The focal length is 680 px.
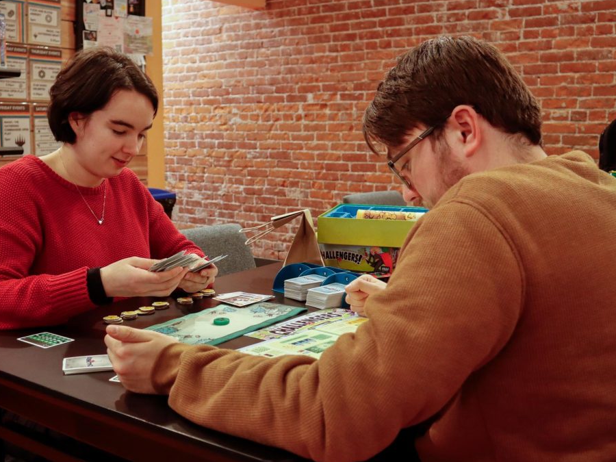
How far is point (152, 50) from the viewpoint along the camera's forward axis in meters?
5.10

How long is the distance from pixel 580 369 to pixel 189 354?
1.86 feet

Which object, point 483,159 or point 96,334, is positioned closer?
point 483,159

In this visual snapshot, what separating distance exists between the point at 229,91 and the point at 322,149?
1204 millimetres

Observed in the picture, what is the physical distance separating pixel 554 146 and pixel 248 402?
4.55 metres

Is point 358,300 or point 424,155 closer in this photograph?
point 424,155

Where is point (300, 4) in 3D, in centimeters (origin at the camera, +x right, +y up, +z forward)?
(-7, 204, 614)

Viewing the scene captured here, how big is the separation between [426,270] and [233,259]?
1925 mm

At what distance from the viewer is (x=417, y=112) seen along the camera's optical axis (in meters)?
1.12

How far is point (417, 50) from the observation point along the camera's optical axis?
116 centimetres

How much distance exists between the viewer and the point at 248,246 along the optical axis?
2781mm

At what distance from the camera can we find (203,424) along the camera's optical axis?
3.27 feet

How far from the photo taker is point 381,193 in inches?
163

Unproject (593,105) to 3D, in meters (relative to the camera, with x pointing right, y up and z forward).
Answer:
(2.00, 0.88, 4.86)

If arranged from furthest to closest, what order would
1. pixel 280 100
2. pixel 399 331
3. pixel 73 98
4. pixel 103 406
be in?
1. pixel 280 100
2. pixel 73 98
3. pixel 103 406
4. pixel 399 331

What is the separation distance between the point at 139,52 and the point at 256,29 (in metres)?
1.73

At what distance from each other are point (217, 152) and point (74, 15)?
7.98ft

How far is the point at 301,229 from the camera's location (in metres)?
2.09

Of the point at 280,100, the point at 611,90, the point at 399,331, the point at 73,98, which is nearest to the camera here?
the point at 399,331

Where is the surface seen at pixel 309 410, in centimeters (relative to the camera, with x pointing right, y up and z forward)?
(0, -24, 90)

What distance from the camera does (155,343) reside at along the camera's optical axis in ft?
3.64

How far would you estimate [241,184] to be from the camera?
6.58m

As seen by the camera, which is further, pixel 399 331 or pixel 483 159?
pixel 483 159
